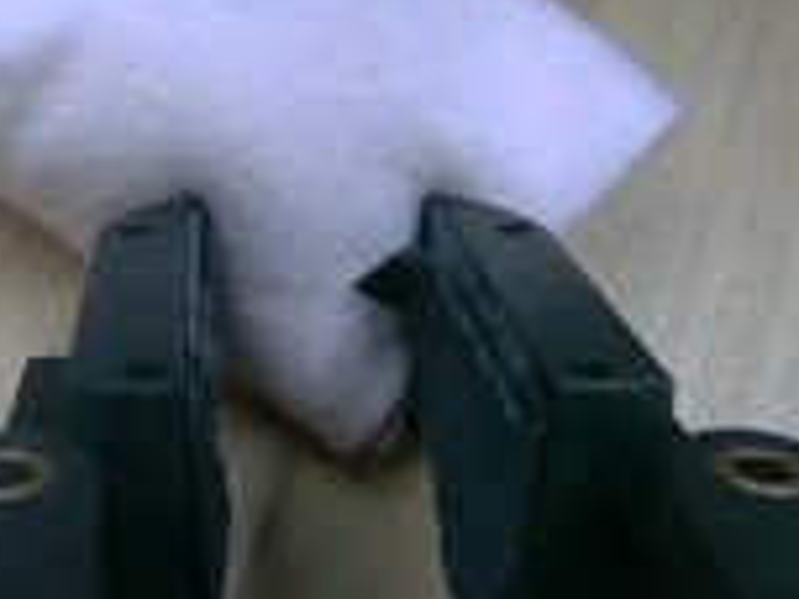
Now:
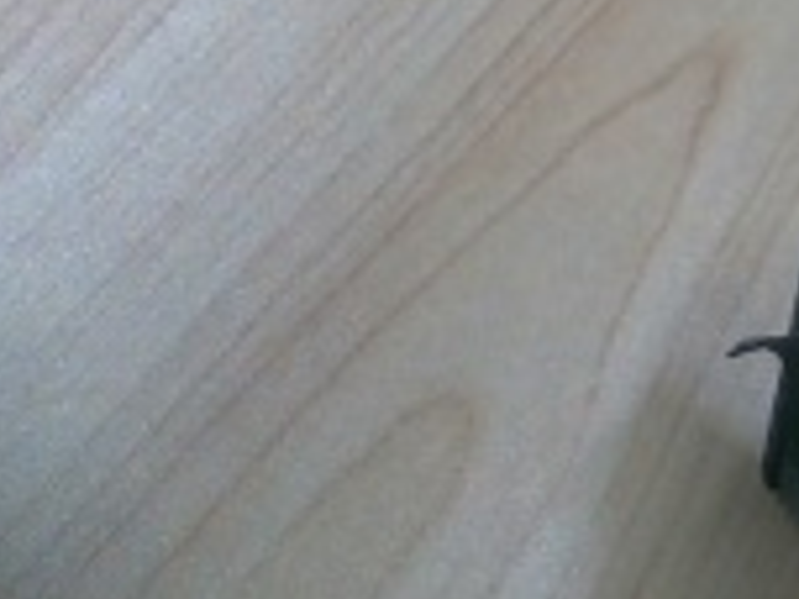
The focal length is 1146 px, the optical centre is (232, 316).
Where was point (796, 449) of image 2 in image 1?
on the gripper
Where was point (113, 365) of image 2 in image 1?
out of view
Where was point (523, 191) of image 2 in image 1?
out of view
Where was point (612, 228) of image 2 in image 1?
out of view
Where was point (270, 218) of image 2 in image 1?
out of view
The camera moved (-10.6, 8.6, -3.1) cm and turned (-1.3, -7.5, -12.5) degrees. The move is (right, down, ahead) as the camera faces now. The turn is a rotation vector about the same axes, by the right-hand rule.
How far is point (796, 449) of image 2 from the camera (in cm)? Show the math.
Match in image 1: it moves with the camera, so can't triangulate
Estimated depth ≈ 9.6 cm
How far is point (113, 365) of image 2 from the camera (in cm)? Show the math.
Match in image 1: out of view, so can't triangulate
Estimated depth ≈ 10.5 cm
